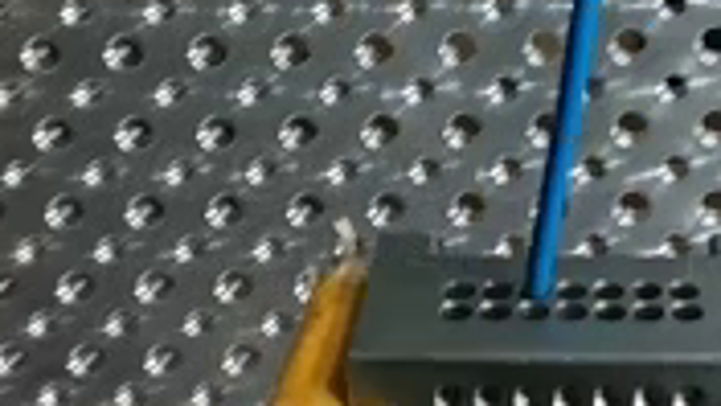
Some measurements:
Between point column 714, row 276 and point column 485, row 203, the one more in the foreground is point column 714, row 276.
Between point column 47, row 276 and point column 714, row 38, the one more in the foreground is point column 714, row 38.
The camera is separated from point column 301, row 182 by thirty-one centimetres.
Relative to the camera, point column 26, row 55 sits at a depth of thirty-one centimetres.
